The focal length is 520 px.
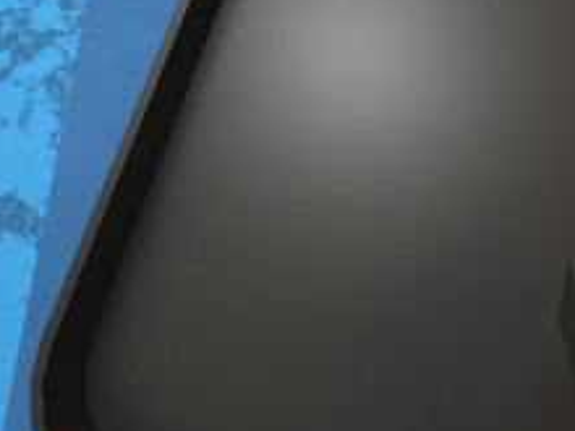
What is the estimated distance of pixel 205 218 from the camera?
240 millimetres

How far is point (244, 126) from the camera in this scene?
9.32 inches

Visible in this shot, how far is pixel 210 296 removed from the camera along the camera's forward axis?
0.237 meters

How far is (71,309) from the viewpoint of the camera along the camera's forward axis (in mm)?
229

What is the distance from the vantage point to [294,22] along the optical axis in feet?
0.764

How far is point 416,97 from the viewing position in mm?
217

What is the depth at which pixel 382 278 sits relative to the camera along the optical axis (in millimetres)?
218

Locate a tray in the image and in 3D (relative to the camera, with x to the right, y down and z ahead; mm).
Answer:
(403,210), at (51, -3, 217)
